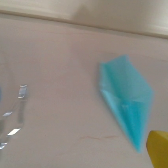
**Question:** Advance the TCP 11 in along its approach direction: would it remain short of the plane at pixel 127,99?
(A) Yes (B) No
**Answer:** B

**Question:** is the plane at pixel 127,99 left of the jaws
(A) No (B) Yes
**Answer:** A

